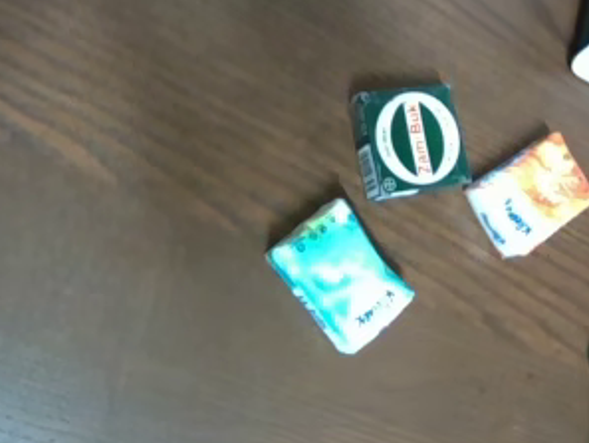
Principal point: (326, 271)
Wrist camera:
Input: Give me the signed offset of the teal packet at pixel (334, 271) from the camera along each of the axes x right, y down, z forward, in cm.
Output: (0.3, -0.1, 36.0)
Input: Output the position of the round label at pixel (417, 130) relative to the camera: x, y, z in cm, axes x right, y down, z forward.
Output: (5.4, -8.6, 39.2)
